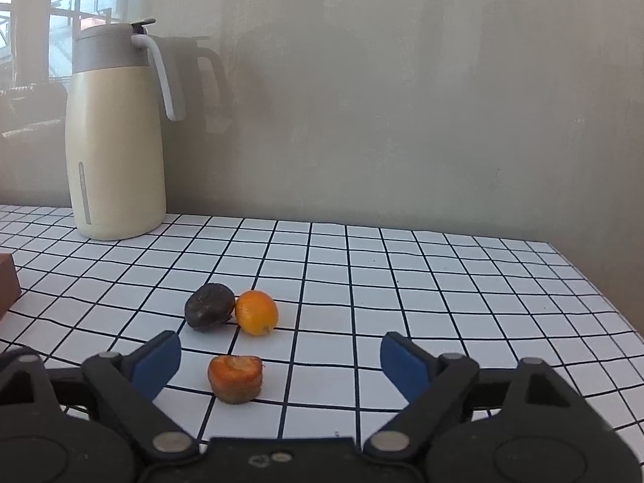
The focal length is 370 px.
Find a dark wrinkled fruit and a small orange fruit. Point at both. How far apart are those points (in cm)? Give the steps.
Dark wrinkled fruit: pixel (210, 307), depth ≈ 28.0 cm
Small orange fruit: pixel (254, 311), depth ≈ 27.9 cm
Offset across the image ≈ 3.4 cm
Depth offset = 28.0 − 27.9 = 0.1 cm
Total distance = √(offset across the image² + depth offset²) = √(3.4² + 0.1²) = 3.4 cm
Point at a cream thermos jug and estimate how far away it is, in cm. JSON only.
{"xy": [113, 135], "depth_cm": 39.3}
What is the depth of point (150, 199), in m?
0.455
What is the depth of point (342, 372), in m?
0.255
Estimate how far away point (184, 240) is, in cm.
45.4
